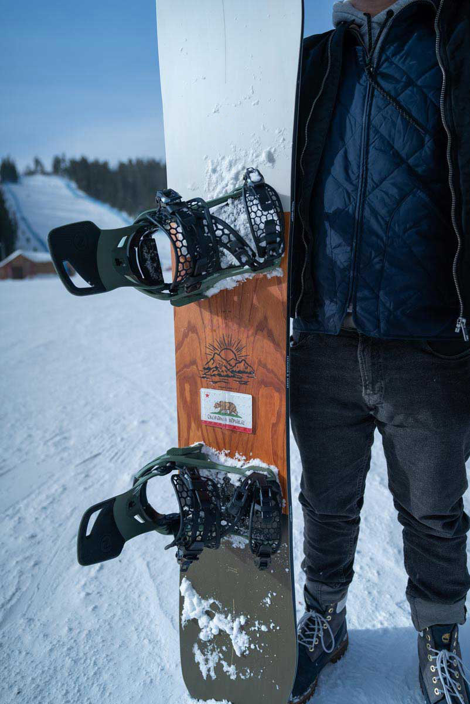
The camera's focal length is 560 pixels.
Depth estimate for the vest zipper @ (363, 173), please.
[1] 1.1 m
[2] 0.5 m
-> 1
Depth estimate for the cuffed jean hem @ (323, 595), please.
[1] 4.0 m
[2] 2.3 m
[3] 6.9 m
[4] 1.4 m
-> 4
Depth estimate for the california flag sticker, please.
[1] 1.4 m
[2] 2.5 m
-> 1
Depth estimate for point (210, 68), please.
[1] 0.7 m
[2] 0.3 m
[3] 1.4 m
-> 3
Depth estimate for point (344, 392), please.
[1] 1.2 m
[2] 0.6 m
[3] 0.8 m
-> 1
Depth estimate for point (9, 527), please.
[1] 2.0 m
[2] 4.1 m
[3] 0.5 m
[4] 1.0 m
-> 1
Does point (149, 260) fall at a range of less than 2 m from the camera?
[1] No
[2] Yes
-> 2
